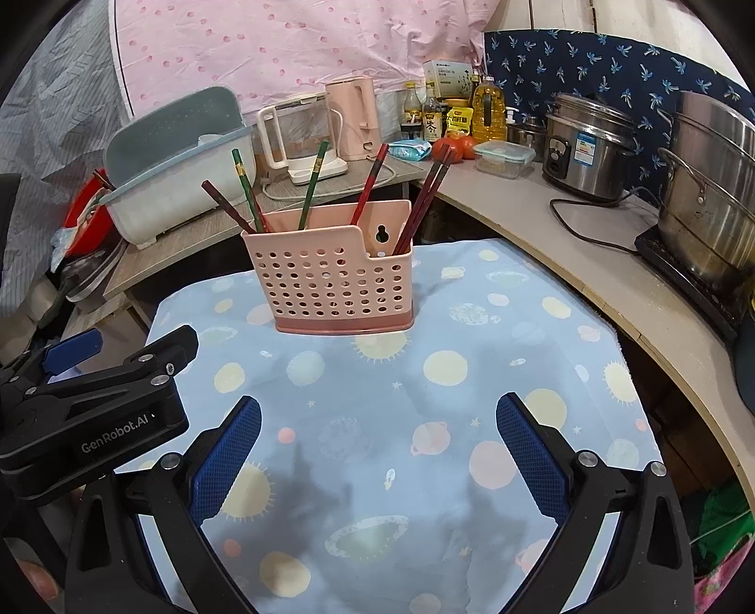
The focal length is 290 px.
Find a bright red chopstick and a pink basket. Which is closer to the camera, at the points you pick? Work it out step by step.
Bright red chopstick: at (383, 148), depth: about 28.0 cm
Pink basket: at (329, 278), depth: about 31.5 cm
Comparison: 28.0 < 31.5
Closer to the camera: bright red chopstick
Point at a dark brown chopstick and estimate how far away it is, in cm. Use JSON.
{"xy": [208, 186], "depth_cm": 22.8}
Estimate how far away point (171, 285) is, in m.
0.59
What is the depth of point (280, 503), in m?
0.22
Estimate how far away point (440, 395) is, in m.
0.29
